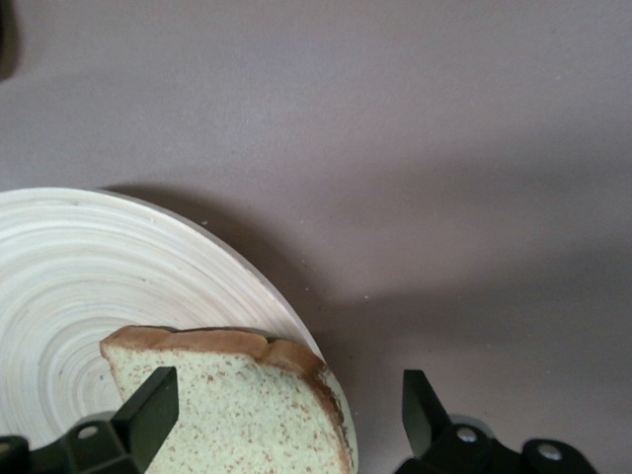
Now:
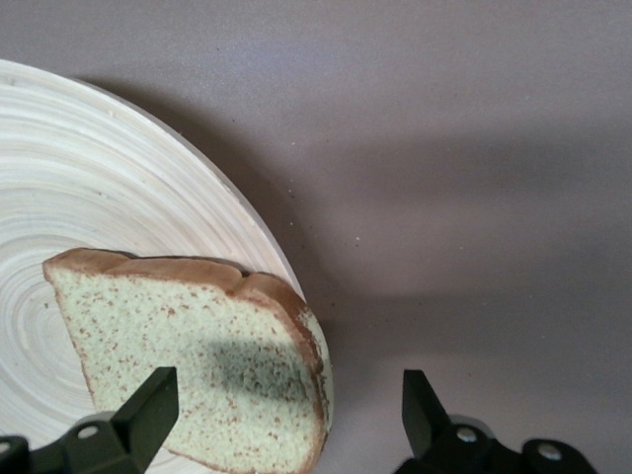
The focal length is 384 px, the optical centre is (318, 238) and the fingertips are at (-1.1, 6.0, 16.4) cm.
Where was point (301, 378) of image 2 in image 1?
[325, 430]
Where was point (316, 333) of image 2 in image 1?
[335, 388]
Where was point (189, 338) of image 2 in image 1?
[226, 400]
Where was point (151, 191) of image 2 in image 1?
[186, 275]
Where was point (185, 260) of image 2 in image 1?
[218, 331]
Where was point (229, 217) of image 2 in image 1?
[252, 294]
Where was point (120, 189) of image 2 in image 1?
[161, 275]
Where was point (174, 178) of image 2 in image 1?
[204, 265]
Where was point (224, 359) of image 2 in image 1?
[258, 417]
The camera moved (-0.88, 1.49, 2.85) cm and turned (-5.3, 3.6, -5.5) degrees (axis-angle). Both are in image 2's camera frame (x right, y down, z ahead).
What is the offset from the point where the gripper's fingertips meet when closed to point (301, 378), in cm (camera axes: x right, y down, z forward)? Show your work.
Same point in image 1: (325, 430)
Lens distortion: small
Without the rotation = (325, 430) rotated by (5.3, -3.6, 5.5) degrees = (285, 387)
Disparity in x = 285 − 301 = -16 px
Pixels from centre = 285 − 318 = -33 px
Depth = (focal length × move right − pixels from centre × move ahead) / disparity = (384 × (-0.88) − (-33) × 2.85) / (-16) = (-337.92 − (-94.05)) / (-16) = -243.87 / (-16) = 15.2 cm
Right of the camera = (x − centre x) × depth / focal length = (301 − 318) × 15.2 / 384 = -0.7 cm
Down from the camera = (y − centre y) × depth / focal length = (378 − 238) × 15.2 / 384 = 5.5 cm
Offset = (right, down, depth) − fingertips = (-0.7, 5.5, 15.2) − (-1.1, 6.0, 16.4) = (0.4, -0.5, -1.2) cm
Would closing now pinch that exact spot? yes
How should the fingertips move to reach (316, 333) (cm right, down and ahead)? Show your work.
Same point in image 1: (335, 388)
Lens distortion: small
Without the rotation = (335, 388) rotated by (5.3, -3.6, 5.5) degrees = (298, 348)
Disparity in x = 298 − 316 = -18 px
Pixels from centre = 298 − 318 = -20 px
Depth = (focal length × move right − pixels from centre × move ahead) / disparity = (384 × (-0.88) − (-20) × 2.85) / (-18) = (-337.92 − (-57)) / (-18) = -280.92 / (-18) = 15.6 cm
Right of the camera = (x − centre x) × depth / focal length = (316 − 318) × 15.6 / 384 = -0.1 cm
Down from the camera = (y − centre y) × depth / focal length = (333 − 238) × 15.6 / 384 = 3.9 cm
Offset = (right, down, depth) − fingertips = (-0.1, 3.9, 15.6) − (-1.1, 6.0, 16.4) = (1.0, -2.1, -0.8) cm
Would closing now pinch that exact spot? no
